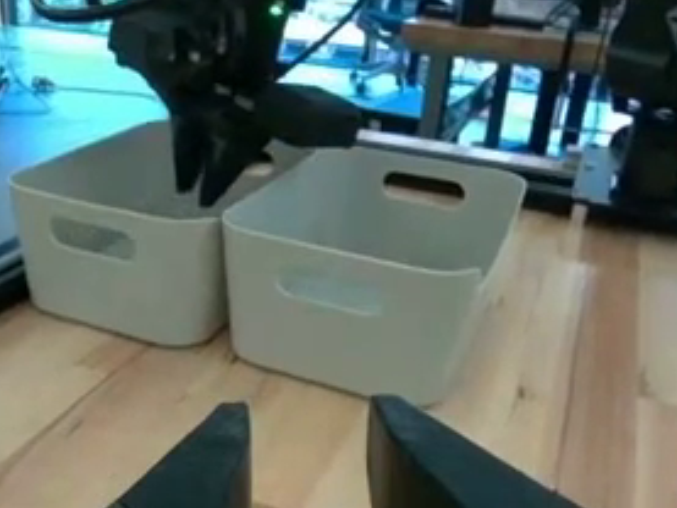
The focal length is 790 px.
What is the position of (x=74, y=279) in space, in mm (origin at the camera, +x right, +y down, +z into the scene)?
(-153, 15, 444)

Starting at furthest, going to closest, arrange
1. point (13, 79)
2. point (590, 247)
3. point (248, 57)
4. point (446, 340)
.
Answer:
point (13, 79) → point (590, 247) → point (248, 57) → point (446, 340)

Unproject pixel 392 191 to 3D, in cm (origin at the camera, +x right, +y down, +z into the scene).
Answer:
(3.6, -4.4, 57.6)

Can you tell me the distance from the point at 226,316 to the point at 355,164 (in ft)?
0.543

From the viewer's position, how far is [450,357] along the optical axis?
0.400 m

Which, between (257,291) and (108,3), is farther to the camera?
(108,3)

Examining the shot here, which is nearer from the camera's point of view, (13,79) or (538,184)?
(538,184)

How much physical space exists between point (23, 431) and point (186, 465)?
31.5cm

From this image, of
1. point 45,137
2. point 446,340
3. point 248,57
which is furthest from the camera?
point 45,137

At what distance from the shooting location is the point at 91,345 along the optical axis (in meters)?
0.438

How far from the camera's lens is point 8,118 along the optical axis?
4121 mm

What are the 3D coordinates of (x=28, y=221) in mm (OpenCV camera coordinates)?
(-179, -19, 438)

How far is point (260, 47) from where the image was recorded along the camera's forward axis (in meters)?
0.472

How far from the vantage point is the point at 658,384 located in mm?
468

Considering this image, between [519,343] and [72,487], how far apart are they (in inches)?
11.18

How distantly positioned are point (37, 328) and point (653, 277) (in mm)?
438

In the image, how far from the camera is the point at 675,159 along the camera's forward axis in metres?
0.691

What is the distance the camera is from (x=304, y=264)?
39.7 cm

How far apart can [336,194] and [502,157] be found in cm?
31.7

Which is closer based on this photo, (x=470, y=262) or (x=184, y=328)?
(x=184, y=328)

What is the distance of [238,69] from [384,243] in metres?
0.176

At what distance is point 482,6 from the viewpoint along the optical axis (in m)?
1.708

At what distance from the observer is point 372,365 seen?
0.409 meters
